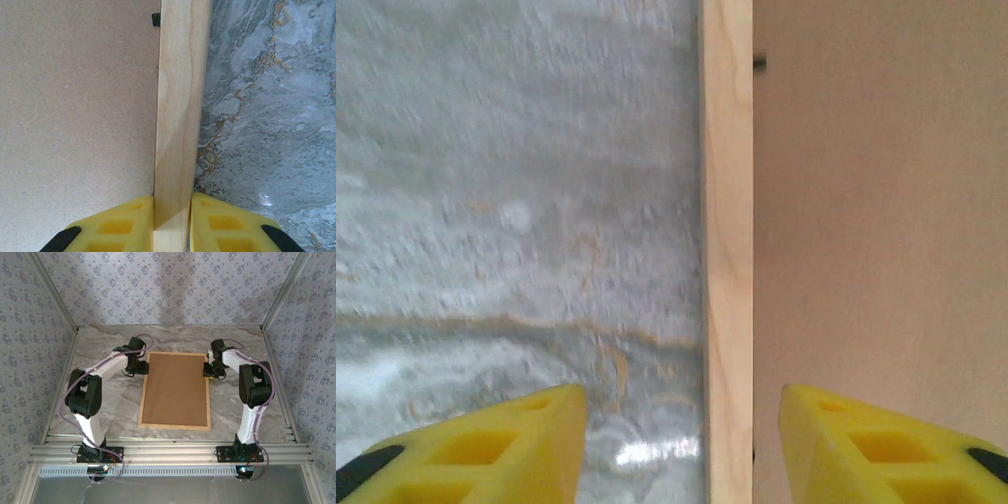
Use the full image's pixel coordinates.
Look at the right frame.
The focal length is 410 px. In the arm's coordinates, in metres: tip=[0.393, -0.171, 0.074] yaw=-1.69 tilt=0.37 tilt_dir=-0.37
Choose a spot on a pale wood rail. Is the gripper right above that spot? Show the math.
Pale wood rail: pixel (726, 211)
Where the gripper would land: (667, 334)
Error right in the image ≈ 0.018 m
Error up in the image ≈ 0.044 m
Image right, in the arm's axes = (cos(yaw), sin(yaw)) = (cos(-1.69), sin(-1.69)) = (-0.119, -0.993)
Image up, in the arm's axes = (-sin(yaw), cos(yaw)) = (0.993, -0.119)
Move = error right × image right + error up × image up = 0.018 × (-0.119, -0.993) + 0.044 × (0.993, -0.119) = (0.042, -0.023) m
New position = tip + move = (0.393, -0.171) + (0.042, -0.023) = (0.435, -0.194) m
Length of the move = √(0.042² + (-0.023)²) = 0.048 m
Lined up (within 0.02 m)? 0.048 ≥ 0.02, so no
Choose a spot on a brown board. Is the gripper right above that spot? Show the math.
Brown board: pixel (882, 211)
Where the gripper would land: (667, 334)
Error right in the image ≈ 0.079 m
Error up in the image ≈ 0.045 m
Image right, in the arm's axes = (cos(yaw), sin(yaw)) = (cos(-1.69), sin(-1.69)) = (-0.119, -0.993)
Image up, in the arm's axes = (-sin(yaw), cos(yaw)) = (0.993, -0.119)
Move = error right × image right + error up × image up = 0.079 × (-0.119, -0.993) + 0.045 × (0.993, -0.119) = (0.035, -0.084) m
New position = tip + move = (0.393, -0.171) + (0.035, -0.084) = (0.428, -0.255) m
Length of the move = √(0.035² + (-0.084)²) = 0.091 m
Lined up (within 0.02 m)? 0.091 ≥ 0.02, so no
